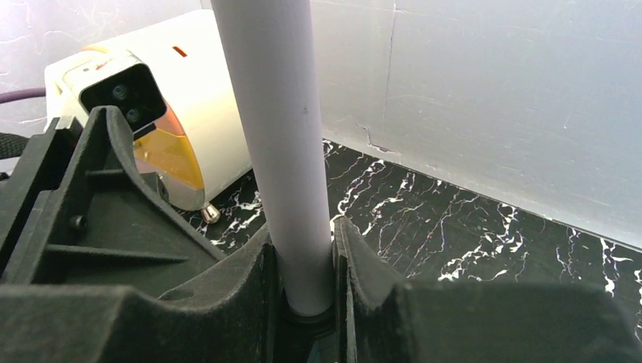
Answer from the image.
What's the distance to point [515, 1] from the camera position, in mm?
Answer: 418 millimetres
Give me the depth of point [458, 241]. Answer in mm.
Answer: 491 millimetres
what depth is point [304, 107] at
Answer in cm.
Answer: 8.3 centimetres
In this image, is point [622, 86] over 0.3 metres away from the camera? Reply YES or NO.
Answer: YES
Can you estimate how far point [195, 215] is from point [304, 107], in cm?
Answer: 52.2 centimetres
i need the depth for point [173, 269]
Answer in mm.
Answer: 145 millimetres
